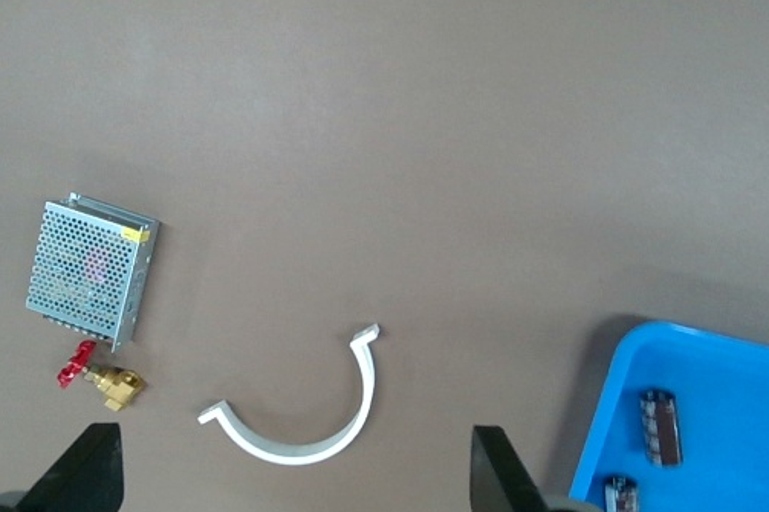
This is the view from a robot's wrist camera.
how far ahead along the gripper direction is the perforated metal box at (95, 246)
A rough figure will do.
39 centimeters
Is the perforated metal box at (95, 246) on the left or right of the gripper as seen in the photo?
left
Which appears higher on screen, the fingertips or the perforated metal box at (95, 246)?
the perforated metal box at (95, 246)
